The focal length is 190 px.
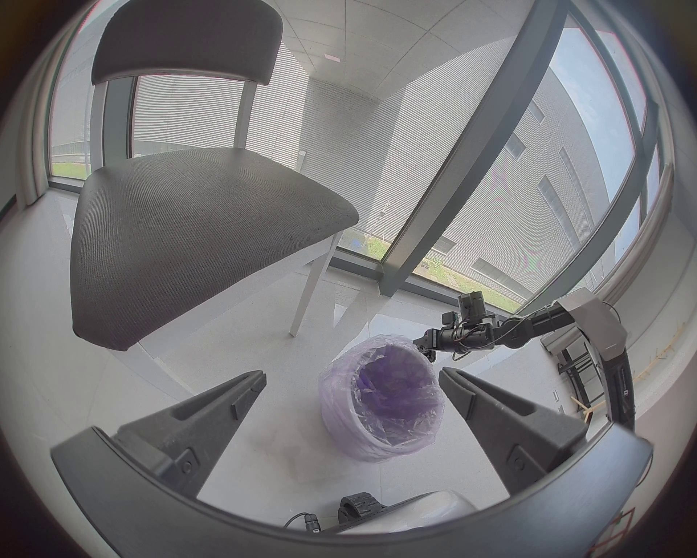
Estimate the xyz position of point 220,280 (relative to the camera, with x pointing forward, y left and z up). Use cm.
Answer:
(13.5, 10.2, 0.0)

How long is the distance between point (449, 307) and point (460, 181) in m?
0.757

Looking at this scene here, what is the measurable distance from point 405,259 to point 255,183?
62.4 cm

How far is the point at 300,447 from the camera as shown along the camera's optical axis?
35.5 centimetres

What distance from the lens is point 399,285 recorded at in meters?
0.821

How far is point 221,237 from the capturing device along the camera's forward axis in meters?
0.149

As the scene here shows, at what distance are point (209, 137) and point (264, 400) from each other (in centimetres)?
91.3

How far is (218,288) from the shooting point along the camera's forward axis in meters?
0.133

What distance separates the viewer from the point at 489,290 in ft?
3.571

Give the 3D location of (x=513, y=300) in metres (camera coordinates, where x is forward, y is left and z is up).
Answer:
(1.160, -1.290, -0.158)

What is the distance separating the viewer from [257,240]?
0.552 feet

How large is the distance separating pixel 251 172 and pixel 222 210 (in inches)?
5.04

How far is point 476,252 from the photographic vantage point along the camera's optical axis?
2.948ft

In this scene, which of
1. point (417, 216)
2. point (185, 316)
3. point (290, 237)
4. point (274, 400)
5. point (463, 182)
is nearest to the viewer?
point (185, 316)

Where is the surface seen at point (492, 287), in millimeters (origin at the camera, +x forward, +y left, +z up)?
(1070, -969, -49)

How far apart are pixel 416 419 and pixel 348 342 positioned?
0.353 m

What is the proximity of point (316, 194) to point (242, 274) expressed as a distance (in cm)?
18.9

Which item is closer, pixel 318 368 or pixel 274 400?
pixel 274 400

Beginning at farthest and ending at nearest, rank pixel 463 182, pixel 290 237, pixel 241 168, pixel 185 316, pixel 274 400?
pixel 463 182
pixel 274 400
pixel 241 168
pixel 290 237
pixel 185 316

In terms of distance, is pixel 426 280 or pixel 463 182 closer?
pixel 463 182

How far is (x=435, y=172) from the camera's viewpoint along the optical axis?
2.067ft

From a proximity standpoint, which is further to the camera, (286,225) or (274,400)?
(274,400)

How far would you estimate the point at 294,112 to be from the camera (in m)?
0.492
